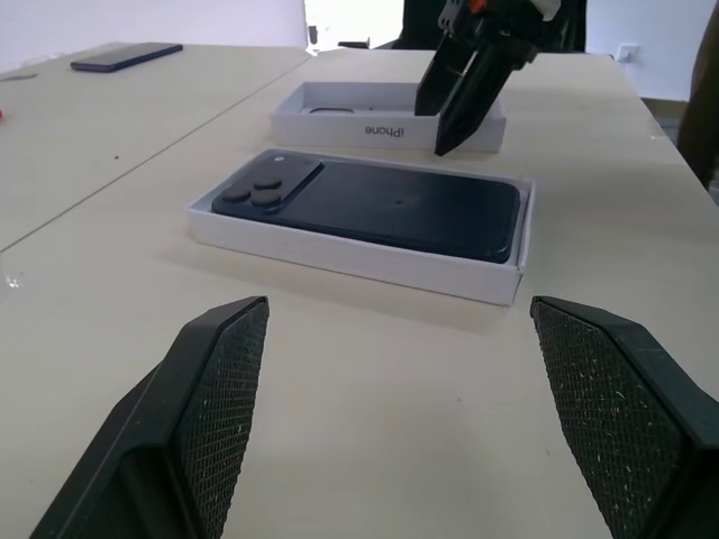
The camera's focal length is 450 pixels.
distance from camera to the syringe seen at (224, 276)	Not in frame
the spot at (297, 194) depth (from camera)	24.0 centimeters
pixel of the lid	(389, 117)
